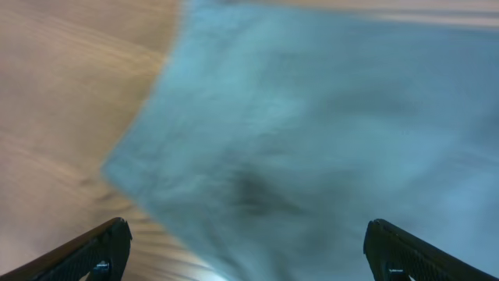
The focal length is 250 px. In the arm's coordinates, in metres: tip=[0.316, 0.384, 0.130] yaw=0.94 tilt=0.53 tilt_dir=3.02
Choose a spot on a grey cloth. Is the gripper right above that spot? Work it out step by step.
Grey cloth: pixel (314, 129)
Going straight down, the gripper lands at: (289, 183)
Offset right in the picture ≈ 0.021 m
Offset up in the picture ≈ 0.048 m
Picture right, in the arm's axes = (cos(yaw), sin(yaw)) = (cos(0.94), sin(0.94)) = (0.590, 0.808)
Picture up, in the arm's axes = (-sin(yaw), cos(yaw)) = (-0.808, 0.590)
Move = offset right × picture right + offset up × picture up = 0.021 × (0.590, 0.808) + 0.048 × (-0.808, 0.590) = (-0.026, 0.045) m
New position = tip + move = (0.316, 0.384) + (-0.026, 0.045) = (0.290, 0.429) m
Length of the move = √((-0.026)² + 0.045²) = 0.052 m
Lined up (within 0.02 m)? 0.052 ≥ 0.02, so no
